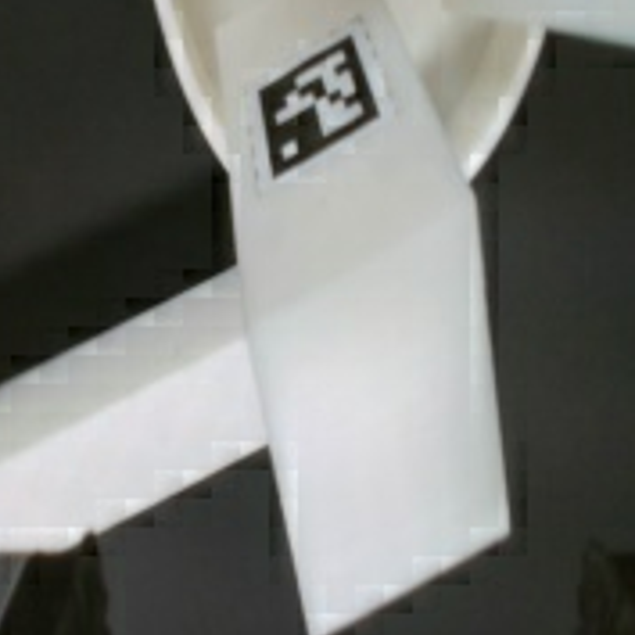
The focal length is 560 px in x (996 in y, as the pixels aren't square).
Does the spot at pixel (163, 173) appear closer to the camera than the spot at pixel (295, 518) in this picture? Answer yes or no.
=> No.
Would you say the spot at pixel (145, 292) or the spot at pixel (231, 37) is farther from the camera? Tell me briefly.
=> The spot at pixel (145, 292) is deeper.
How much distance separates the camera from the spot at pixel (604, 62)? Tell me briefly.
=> Close to 18.1 cm.
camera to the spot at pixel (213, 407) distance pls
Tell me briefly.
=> 15.2 cm.
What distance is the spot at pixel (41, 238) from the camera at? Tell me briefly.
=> I'd estimate 16.5 cm.
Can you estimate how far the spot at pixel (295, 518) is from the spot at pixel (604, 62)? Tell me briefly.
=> They're about 14.6 cm apart.
